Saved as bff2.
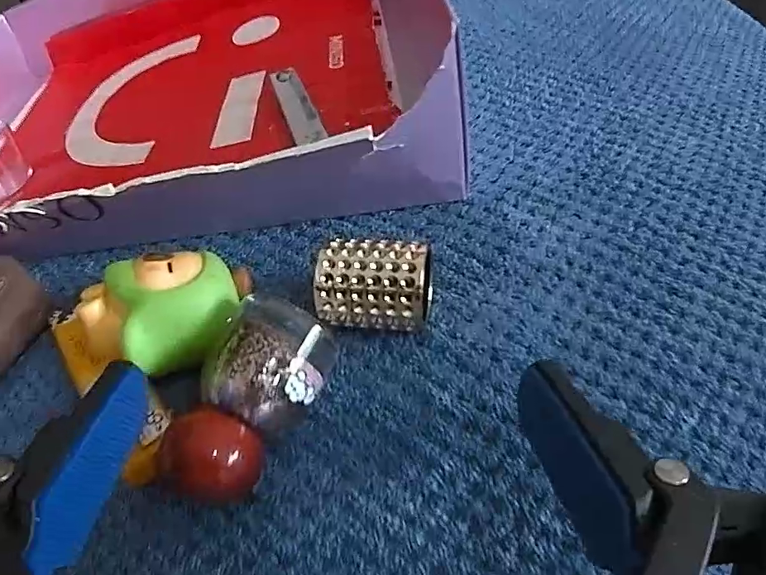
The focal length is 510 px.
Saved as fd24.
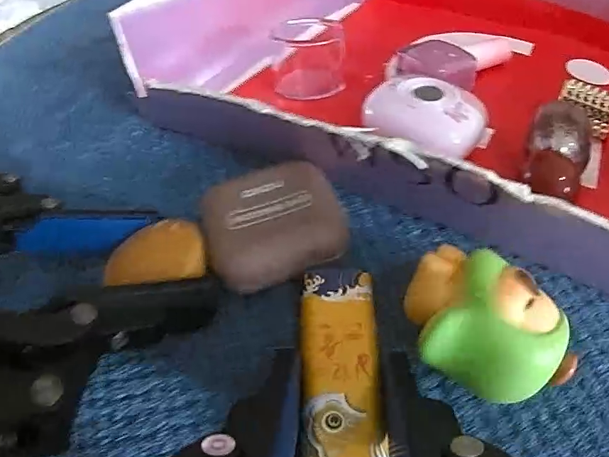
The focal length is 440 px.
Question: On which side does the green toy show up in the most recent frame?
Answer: Right

